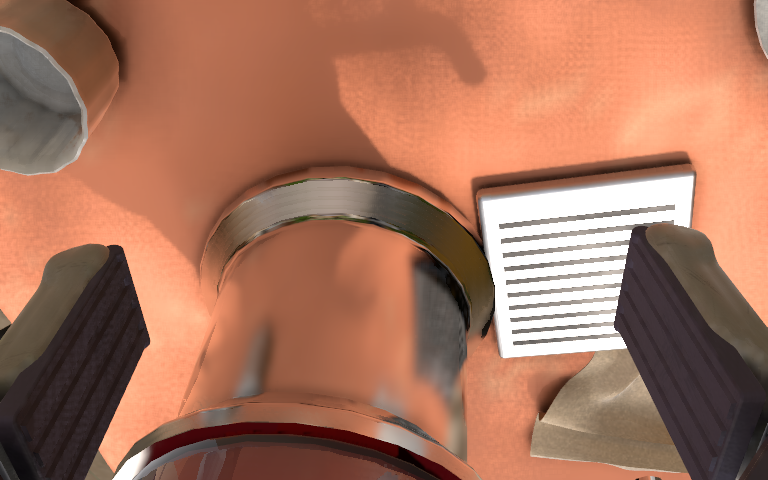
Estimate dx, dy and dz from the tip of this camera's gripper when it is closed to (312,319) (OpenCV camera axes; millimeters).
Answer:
(-36, 32, 214)

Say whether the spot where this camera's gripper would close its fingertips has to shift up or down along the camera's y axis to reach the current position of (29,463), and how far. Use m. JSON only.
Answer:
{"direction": "down", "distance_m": 0.024}

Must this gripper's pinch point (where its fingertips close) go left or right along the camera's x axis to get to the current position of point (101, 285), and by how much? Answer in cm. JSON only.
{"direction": "left", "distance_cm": 4.9}

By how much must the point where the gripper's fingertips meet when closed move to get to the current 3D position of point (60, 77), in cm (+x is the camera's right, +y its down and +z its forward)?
(-18.8, -10.3, 25.9)

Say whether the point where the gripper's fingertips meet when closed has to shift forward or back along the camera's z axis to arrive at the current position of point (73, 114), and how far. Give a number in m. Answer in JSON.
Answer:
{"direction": "forward", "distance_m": 0.264}

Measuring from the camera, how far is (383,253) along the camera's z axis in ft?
1.308

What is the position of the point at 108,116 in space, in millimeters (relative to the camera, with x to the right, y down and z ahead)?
(-169, -76, 415)

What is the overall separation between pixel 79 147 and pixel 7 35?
0.091m

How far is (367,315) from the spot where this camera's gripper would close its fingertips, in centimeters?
22.4

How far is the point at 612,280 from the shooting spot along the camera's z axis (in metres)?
0.451

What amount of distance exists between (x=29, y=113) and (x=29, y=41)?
8.8 centimetres

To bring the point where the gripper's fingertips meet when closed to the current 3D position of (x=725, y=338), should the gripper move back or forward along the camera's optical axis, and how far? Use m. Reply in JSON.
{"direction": "back", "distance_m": 0.035}

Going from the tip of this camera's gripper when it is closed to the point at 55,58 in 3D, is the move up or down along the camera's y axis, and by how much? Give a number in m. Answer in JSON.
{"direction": "up", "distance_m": 0.095}

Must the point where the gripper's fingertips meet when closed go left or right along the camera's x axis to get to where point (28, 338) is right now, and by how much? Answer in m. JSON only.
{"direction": "left", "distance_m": 0.054}

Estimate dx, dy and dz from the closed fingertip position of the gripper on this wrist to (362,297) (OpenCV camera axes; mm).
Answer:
(-11, 22, 230)

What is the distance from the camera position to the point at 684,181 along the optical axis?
1.313ft

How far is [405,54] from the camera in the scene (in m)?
0.377

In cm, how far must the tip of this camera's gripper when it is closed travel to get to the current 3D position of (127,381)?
5.2

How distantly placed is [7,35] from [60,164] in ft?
0.287

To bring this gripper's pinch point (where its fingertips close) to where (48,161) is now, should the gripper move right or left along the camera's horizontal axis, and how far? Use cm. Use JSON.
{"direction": "left", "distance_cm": 17.9}
